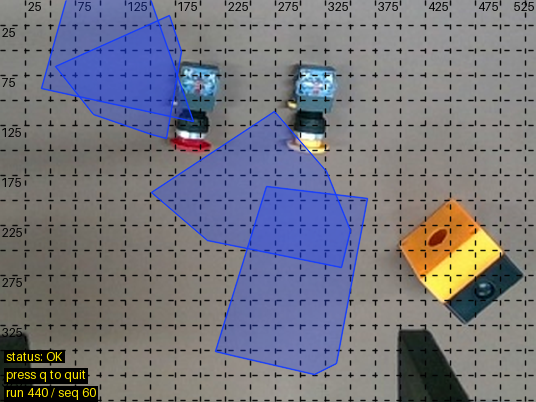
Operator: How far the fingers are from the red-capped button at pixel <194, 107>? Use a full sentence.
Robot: The straight-line distance between the gripper tips and the red-capped button at pixel <194, 107> is 39.7 centimeters.
